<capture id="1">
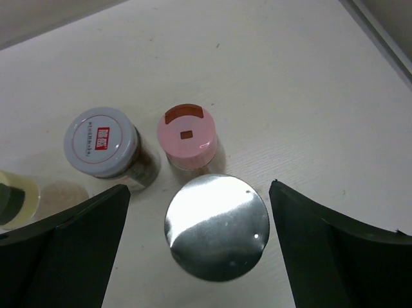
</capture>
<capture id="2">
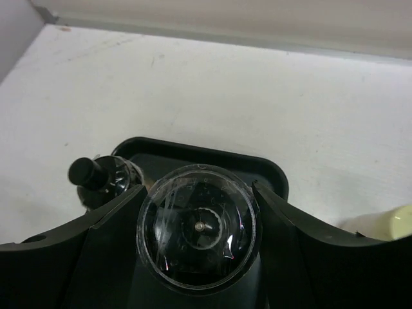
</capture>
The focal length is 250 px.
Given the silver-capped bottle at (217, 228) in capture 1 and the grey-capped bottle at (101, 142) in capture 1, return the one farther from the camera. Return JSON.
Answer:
{"estimate": "grey-capped bottle"}
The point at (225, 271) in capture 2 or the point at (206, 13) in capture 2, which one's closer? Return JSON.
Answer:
{"estimate": "point at (225, 271) in capture 2"}
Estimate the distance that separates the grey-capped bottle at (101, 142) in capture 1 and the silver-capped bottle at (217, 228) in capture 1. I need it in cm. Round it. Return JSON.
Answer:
{"estimate_cm": 13}
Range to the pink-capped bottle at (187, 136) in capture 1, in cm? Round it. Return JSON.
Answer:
{"estimate_cm": 20}
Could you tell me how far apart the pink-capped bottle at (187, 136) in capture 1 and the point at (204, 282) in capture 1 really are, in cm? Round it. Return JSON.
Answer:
{"estimate_cm": 16}
